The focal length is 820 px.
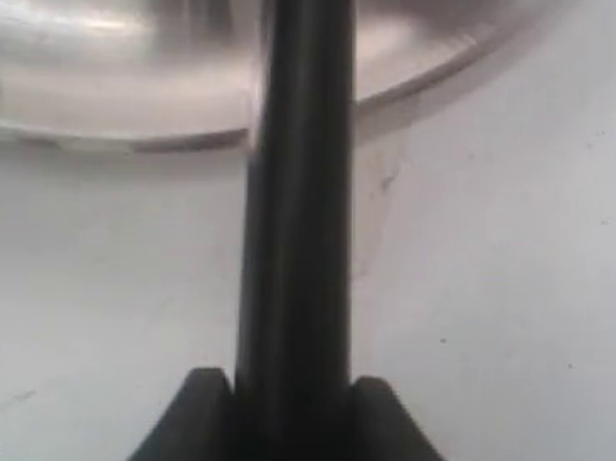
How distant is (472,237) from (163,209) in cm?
6.8

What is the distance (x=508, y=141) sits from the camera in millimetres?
181

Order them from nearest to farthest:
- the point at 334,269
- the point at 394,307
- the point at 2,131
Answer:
1. the point at 334,269
2. the point at 2,131
3. the point at 394,307

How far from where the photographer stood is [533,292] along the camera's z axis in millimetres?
187

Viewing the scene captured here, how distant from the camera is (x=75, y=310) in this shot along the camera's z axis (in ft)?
0.535

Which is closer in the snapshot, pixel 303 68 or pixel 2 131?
pixel 303 68

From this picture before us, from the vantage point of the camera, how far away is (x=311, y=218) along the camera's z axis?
0.115 m

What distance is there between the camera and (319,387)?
0.108 meters

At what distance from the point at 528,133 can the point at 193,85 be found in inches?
2.94

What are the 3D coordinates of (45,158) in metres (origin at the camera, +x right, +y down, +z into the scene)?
(-0.051, -0.014, 0.158)

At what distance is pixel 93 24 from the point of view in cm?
15.3

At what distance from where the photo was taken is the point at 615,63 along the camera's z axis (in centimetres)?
18.5

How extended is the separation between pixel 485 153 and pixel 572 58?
2.8 centimetres

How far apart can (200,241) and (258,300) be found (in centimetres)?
5.6

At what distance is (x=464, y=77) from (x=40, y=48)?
0.284 ft

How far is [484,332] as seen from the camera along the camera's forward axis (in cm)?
18.5

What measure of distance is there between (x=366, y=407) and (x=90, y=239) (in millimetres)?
80

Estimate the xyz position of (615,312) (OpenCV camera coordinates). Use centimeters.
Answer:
(7.1, 1.9, 19.2)

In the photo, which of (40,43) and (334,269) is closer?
(334,269)

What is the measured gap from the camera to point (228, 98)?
16.1 centimetres

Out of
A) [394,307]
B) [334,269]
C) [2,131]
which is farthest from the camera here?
[394,307]

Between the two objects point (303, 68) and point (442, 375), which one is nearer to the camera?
point (303, 68)

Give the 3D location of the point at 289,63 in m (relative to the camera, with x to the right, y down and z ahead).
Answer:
(-0.003, -0.025, 0.121)
